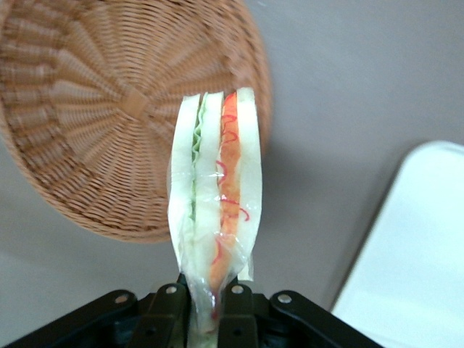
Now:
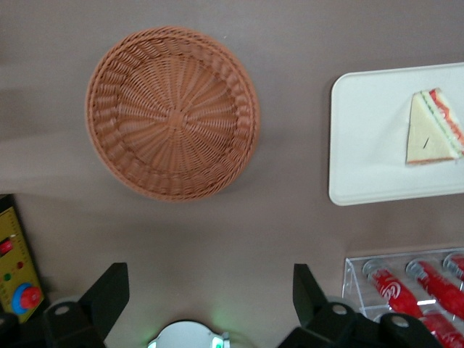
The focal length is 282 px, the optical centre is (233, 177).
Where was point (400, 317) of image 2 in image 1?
on the gripper
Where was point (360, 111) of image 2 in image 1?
[440, 214]
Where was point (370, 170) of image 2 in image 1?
[414, 312]
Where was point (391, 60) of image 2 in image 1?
out of view
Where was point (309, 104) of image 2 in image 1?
[358, 167]
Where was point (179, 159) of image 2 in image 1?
[122, 166]
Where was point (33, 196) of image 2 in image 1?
out of view
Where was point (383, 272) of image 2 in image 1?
out of view
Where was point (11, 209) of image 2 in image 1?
out of view
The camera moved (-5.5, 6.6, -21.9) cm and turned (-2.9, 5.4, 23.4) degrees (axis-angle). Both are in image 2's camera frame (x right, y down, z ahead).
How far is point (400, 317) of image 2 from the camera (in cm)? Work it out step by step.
Match in image 1: it moves with the camera, so can't triangulate
Depth ≈ 9.6 cm
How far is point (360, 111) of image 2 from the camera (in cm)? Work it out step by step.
Match in image 1: (440, 214)
Lens distortion: small
Corrected for the turn = (440, 214) rotated by (2.9, -5.4, -23.4) degrees = (398, 123)
Disparity in x = 398 - 360 = 38 px
Pixels from centre = 398 - 233 = 165 px
Depth = (focal length * move right - pixels from centre * move ahead) / disparity = (282 * (-5.5) - 165 * (-21.9)) / 38 = (-1551 - (-3613.5)) / 38 = 2062.5 / 38 = 54.3 cm
